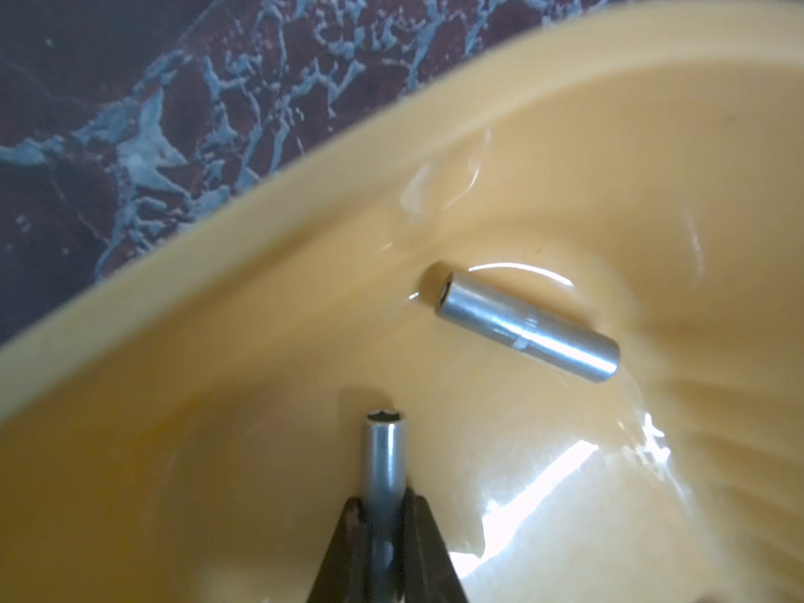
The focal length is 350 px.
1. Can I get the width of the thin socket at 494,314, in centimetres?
Roughly 1 centimeter.
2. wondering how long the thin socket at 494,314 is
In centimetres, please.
Roughly 5 centimeters.
